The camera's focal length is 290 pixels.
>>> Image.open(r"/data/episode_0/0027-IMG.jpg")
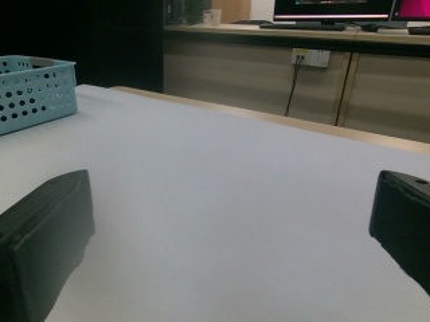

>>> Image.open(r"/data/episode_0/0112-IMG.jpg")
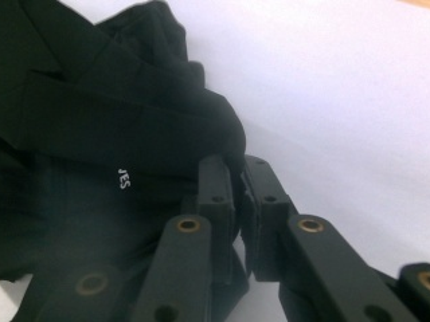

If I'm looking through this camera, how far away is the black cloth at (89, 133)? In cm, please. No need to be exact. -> 13 centimeters or so.
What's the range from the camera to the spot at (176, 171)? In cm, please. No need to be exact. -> It's roughly 14 centimeters from the lens.
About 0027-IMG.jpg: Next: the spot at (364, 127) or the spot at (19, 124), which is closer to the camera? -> The spot at (19, 124), I think.
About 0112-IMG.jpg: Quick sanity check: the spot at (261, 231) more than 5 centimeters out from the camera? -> Yes
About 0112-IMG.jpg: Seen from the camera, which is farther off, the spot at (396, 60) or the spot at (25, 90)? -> The more distant is the spot at (396, 60).
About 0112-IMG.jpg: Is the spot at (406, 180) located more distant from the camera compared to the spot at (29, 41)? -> Yes
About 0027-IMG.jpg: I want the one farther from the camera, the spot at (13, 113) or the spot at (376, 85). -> The spot at (376, 85) is deeper.
